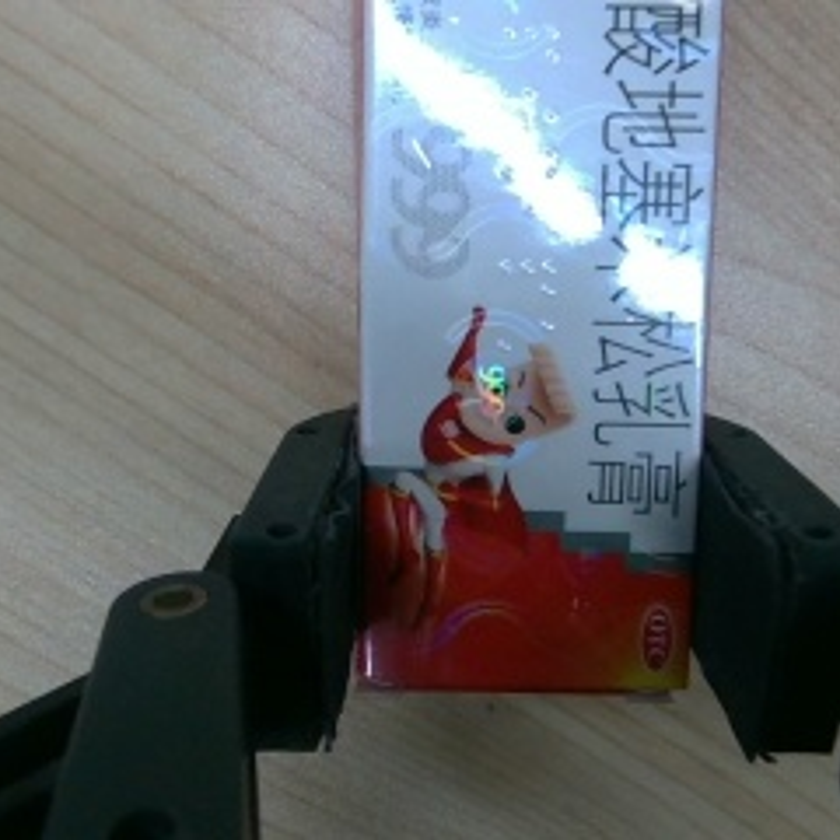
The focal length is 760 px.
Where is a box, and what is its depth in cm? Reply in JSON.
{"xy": [537, 127], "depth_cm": 8.0}
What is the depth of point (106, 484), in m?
0.115
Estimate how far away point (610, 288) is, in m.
0.082
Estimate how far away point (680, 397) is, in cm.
8.4
